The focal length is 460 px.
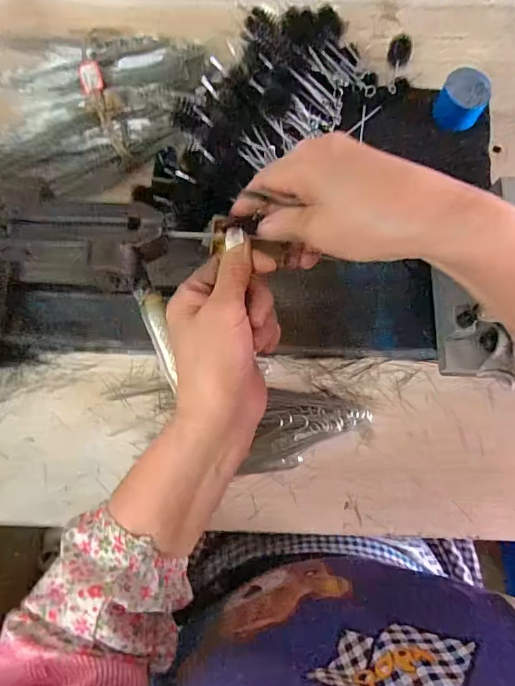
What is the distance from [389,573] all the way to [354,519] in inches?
4.12

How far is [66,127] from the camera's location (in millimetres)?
471

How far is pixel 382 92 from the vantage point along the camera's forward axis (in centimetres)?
48.8

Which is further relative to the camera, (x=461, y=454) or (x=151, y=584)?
(x=461, y=454)

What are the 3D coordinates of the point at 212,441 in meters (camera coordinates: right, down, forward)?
(-0.027, 0.059, 0.272)

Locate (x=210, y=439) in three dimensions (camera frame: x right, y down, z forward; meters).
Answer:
(-0.028, 0.058, 0.272)

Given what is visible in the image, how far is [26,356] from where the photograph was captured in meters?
0.44

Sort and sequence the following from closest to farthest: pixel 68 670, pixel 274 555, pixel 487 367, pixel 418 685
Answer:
pixel 418 685, pixel 68 670, pixel 487 367, pixel 274 555

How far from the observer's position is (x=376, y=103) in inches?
19.27

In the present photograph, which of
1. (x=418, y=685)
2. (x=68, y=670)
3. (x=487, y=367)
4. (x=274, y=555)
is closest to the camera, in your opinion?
(x=418, y=685)

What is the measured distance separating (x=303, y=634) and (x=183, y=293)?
0.700 ft

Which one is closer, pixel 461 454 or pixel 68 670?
pixel 68 670

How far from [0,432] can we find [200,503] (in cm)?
25.1

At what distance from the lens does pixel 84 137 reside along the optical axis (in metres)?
0.47

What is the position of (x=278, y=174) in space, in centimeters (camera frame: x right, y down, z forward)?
(1.2, -9.8, 26.4)

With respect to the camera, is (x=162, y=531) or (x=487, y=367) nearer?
(x=162, y=531)

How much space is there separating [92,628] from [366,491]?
251mm

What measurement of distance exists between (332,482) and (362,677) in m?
0.19

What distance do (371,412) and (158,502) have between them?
0.760ft

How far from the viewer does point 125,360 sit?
444mm

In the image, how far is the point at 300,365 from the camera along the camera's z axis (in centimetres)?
44.2

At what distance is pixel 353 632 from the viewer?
250 mm

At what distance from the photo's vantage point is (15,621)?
263 millimetres
